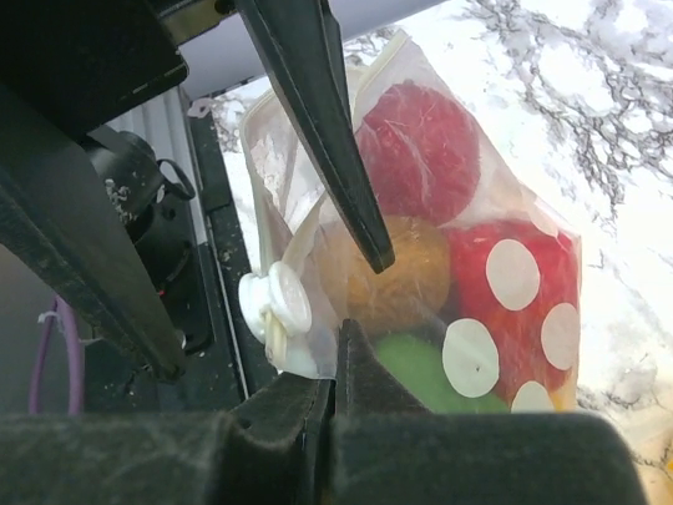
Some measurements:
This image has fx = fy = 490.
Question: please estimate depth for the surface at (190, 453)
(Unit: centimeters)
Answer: Around 3.3 cm.

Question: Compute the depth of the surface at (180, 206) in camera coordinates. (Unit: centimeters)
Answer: Around 48.8 cm.

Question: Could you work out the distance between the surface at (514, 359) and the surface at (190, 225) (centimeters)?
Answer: Around 36.0 cm.

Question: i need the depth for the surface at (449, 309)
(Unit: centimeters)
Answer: Around 18.1 cm.

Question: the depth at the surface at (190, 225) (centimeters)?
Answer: Around 47.5 cm.

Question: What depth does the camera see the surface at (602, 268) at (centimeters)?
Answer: Around 34.4 cm.

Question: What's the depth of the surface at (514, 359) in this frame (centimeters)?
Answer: Around 19.1 cm.

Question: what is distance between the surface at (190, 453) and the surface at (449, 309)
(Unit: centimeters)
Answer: Around 15.8 cm.

